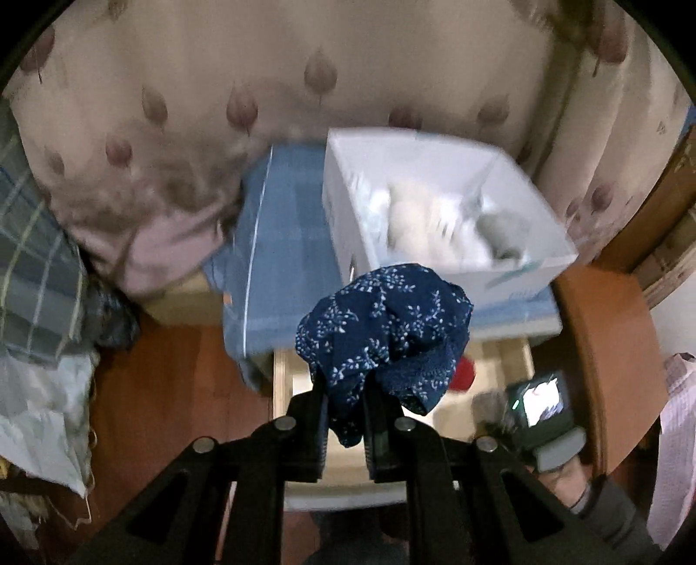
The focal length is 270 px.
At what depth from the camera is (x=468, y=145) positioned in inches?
13.74

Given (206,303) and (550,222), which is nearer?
(550,222)

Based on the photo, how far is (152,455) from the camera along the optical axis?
22.37 inches

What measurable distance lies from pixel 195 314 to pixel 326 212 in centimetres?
53.6

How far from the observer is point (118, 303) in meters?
0.60

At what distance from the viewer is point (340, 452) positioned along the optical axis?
370 millimetres

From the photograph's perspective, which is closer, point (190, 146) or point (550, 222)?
point (550, 222)

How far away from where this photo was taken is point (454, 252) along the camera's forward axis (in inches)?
12.96

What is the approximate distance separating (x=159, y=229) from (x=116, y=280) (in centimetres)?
20.2

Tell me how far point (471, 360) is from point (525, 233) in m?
0.25

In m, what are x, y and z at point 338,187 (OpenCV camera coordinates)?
(-0.007, -0.130, 0.291)

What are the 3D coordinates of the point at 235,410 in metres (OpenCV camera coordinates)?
(-0.315, 0.321, 0.678)

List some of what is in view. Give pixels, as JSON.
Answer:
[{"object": "navy floral underwear", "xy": [384, 335]}]

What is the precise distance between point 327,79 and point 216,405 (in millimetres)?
831

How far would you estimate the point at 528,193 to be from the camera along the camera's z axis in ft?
1.06

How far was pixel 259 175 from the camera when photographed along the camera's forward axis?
1.485 feet

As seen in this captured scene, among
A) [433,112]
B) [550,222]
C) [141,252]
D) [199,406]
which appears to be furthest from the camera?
[199,406]

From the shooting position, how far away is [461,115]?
0.36 metres
